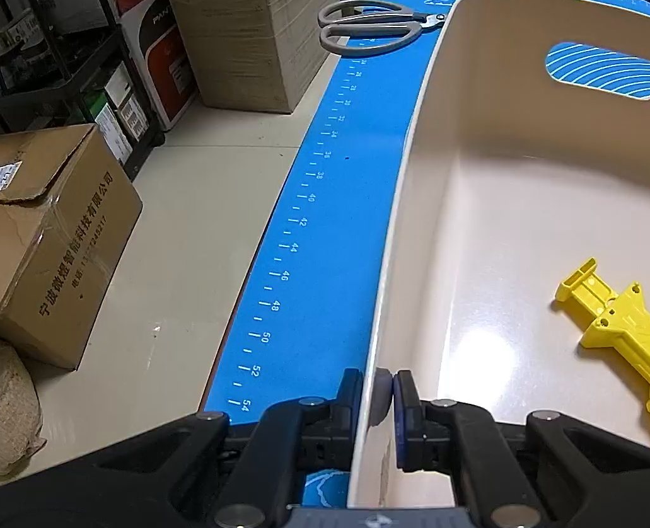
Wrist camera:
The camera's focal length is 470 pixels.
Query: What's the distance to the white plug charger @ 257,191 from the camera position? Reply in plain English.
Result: I can't find the white plug charger in this picture.
